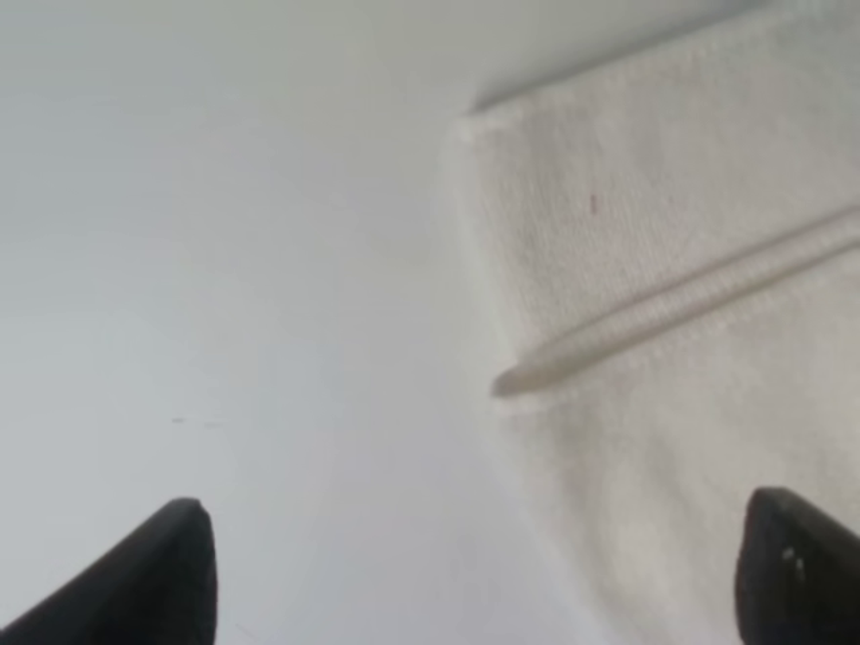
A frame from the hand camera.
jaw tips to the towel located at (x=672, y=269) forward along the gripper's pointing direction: 4.1 inches
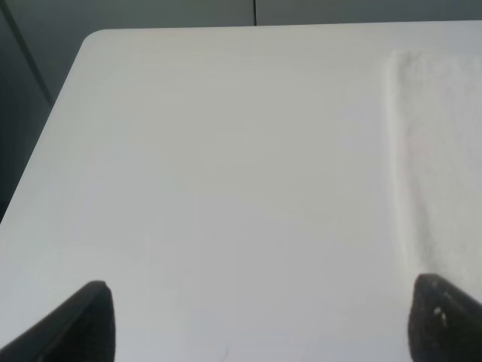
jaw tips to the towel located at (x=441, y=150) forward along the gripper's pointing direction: 14.7 inches
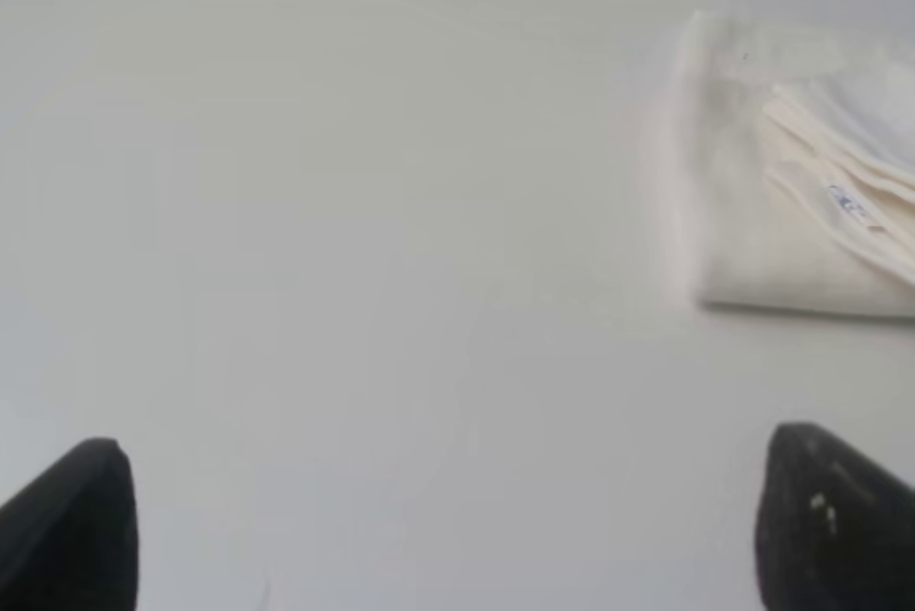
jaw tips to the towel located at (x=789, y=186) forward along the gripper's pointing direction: 13.5 inches
